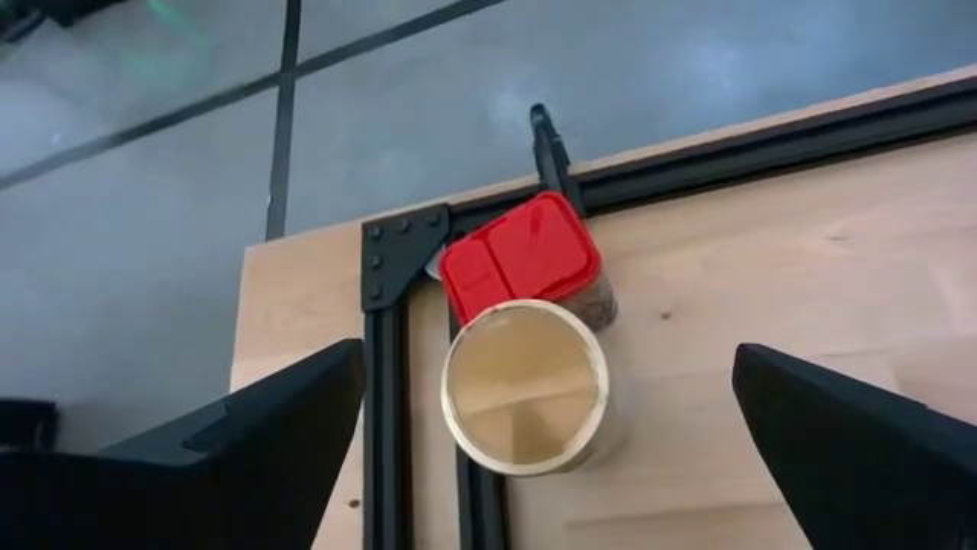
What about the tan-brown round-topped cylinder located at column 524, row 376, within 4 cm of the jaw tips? no
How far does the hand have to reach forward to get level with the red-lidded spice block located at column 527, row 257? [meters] approximately 0.104 m
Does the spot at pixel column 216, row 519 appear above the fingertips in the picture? no
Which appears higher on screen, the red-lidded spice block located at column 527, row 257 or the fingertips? the red-lidded spice block located at column 527, row 257
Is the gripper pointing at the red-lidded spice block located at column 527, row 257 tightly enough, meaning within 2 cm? yes
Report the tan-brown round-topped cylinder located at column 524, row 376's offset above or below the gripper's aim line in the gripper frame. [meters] down 0.032 m
